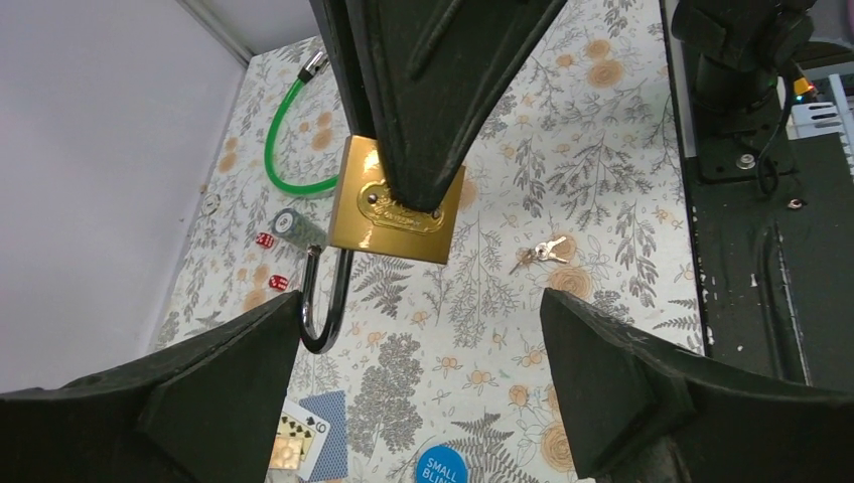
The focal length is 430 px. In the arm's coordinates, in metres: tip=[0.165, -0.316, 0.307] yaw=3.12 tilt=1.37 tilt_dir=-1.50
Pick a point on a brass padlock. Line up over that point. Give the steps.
Brass padlock: pixel (375, 226)
Spot straight below the gripper: (422, 300)
Gap right in the image ≈ 0.005 m (measured in the arm's xy plane; from this camera angle, the point appears left of the landing spot)
Gap up in the image ≈ 0.006 m
Image right, in the arm's axes = (cos(yaw), sin(yaw)) = (cos(3.12), sin(3.12)) = (-1.000, 0.022)
Image up, in the arm's axes = (-sin(yaw), cos(yaw)) = (-0.022, -1.000)
Move = gap right × image right + gap up × image up = 0.005 × (-1.000, 0.022) + 0.006 × (-0.022, -1.000) = (-0.005, -0.006) m
Target = tip + move = (0.165, -0.316) + (-0.005, -0.006) = (0.160, -0.322) m
Length of the move = √((-0.005)² + (-0.006)²) = 0.008 m
Lined up already (within 0.02 m)? 0.008 < 0.02, so yes
